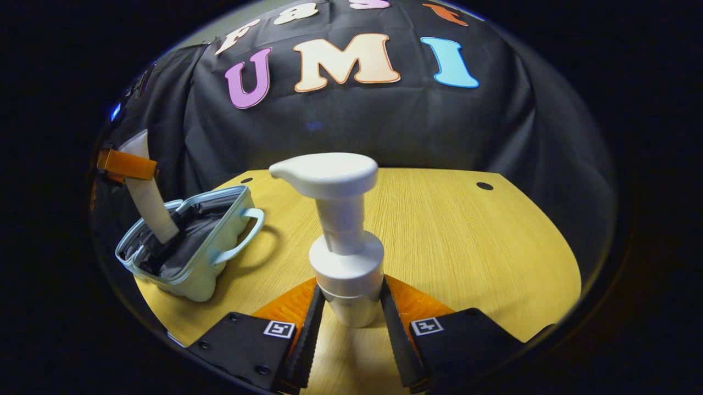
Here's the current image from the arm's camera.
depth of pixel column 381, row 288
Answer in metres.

0.122 m

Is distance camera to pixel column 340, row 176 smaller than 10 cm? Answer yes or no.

yes

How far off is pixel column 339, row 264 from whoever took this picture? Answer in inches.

3.5 in

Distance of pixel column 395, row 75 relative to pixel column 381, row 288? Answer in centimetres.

66.3 cm

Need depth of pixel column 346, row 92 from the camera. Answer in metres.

0.502 m

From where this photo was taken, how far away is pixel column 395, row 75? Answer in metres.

0.437 m

